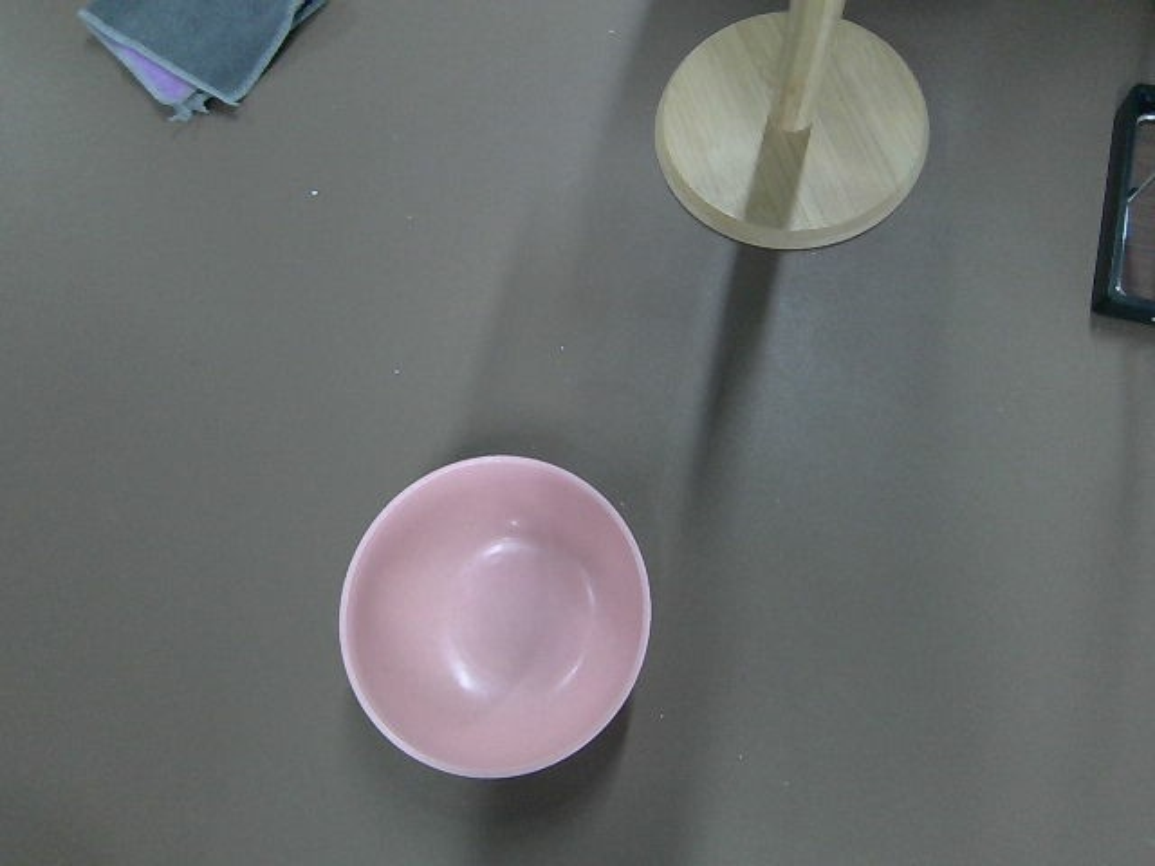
teleop here, will the pink bowl at 495,599 fit between the pads at 9cm open? Write 1 for yes and 0 for no. 0
Distance of the pink bowl at 495,599 from the lens? 41.2cm
